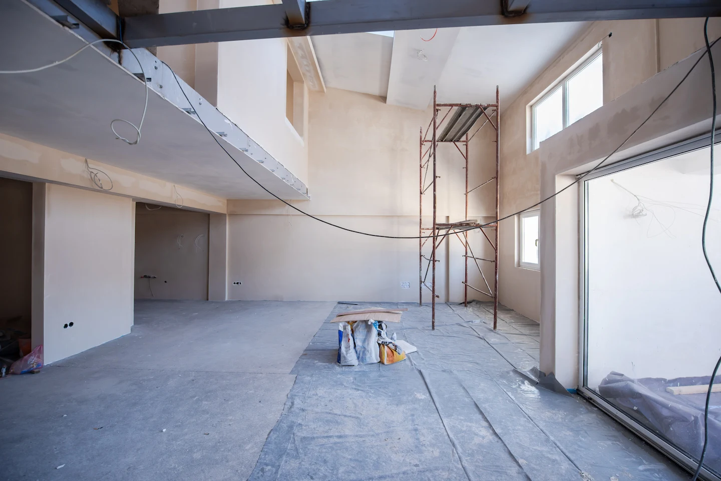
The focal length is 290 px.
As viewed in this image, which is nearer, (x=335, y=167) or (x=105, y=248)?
(x=105, y=248)

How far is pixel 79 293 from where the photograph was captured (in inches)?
128

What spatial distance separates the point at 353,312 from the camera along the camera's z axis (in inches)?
125

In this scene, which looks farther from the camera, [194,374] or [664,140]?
[194,374]

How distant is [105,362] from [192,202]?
105 inches

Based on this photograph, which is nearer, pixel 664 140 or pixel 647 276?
pixel 664 140

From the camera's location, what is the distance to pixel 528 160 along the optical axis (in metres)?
4.66

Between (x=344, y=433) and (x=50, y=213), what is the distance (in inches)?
141

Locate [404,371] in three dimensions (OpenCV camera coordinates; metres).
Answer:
(0.41, 1.24, 2.73)

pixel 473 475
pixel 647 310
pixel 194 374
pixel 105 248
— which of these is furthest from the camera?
pixel 105 248

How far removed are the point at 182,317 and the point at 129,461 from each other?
11.7ft

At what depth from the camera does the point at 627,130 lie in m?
1.77

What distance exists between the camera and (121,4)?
51.3 inches

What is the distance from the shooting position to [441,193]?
19.3ft

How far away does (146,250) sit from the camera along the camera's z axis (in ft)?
20.2

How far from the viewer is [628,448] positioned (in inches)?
66.7

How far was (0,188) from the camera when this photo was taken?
129 inches

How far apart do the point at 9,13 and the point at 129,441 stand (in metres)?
2.17

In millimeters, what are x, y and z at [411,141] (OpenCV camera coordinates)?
(1052, -2022, 5922)

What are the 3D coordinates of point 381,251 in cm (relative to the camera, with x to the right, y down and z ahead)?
(44, 22, 596)

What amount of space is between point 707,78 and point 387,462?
2.50m

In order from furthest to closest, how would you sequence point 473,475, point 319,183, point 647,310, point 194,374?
point 319,183, point 194,374, point 647,310, point 473,475

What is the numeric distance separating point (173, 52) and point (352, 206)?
3.79m
